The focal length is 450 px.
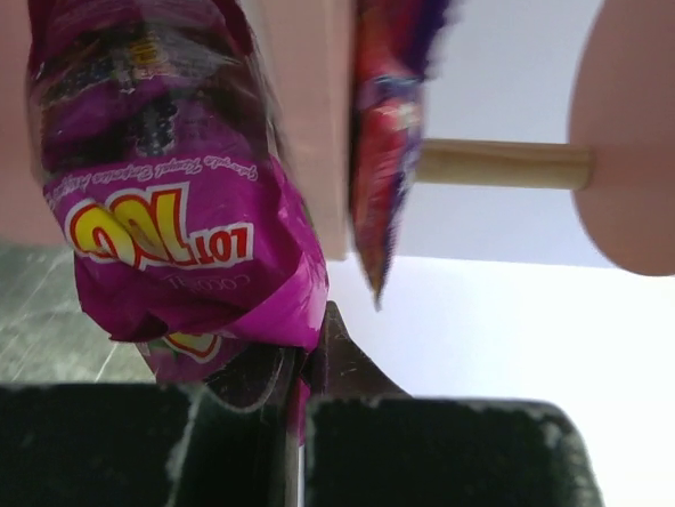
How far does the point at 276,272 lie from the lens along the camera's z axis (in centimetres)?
9.4

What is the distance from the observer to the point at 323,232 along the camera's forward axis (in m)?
0.184

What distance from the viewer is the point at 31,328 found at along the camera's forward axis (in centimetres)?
27.2

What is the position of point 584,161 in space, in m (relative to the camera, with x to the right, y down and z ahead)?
(0.159, -0.059, 0.287)

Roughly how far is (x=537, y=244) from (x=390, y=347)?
34.5cm

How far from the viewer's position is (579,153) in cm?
28.8

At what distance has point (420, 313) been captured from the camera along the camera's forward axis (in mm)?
867

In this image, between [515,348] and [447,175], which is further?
[515,348]

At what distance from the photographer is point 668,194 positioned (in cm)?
22.4

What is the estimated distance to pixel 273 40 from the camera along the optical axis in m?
0.082

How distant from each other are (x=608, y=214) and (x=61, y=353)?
1.204 feet

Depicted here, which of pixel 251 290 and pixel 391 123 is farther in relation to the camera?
pixel 391 123

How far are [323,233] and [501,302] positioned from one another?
77.0cm

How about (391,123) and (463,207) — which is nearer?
(391,123)

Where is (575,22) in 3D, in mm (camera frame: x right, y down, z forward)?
(255, -248, 478)

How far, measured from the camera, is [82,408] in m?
0.033

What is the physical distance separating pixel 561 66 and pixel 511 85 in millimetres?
57
